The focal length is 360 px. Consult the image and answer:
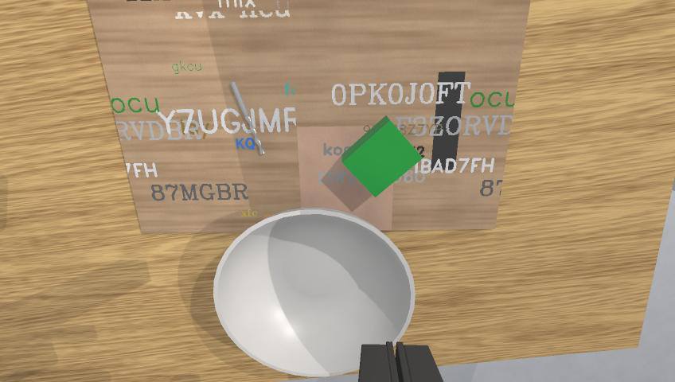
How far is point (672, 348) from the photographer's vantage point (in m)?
1.23

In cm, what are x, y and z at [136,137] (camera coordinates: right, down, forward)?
(-13.9, -3.7, 25.1)

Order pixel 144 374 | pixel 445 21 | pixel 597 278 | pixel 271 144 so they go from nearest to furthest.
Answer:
pixel 445 21 → pixel 271 144 → pixel 597 278 → pixel 144 374

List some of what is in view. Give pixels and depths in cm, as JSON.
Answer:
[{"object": "block", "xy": [380, 157], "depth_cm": 23.5}, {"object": "bowl", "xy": [313, 291], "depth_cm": 29.1}]

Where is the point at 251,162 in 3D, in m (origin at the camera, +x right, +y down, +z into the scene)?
(-0.061, -0.020, 0.257)

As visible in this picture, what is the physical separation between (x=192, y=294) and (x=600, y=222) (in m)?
0.33

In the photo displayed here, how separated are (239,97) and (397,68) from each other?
10.5 cm

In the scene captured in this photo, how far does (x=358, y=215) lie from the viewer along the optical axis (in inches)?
10.68

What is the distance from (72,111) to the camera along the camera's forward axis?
24.7cm

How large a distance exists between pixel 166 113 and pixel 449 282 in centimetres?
24.8

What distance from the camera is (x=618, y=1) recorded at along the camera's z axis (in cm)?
22.2

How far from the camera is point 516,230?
0.912ft

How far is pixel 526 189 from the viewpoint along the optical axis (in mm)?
266

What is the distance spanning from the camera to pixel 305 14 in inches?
8.77

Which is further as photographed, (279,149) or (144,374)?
(144,374)

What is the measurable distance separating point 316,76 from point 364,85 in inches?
1.27

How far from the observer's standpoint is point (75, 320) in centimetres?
31.0
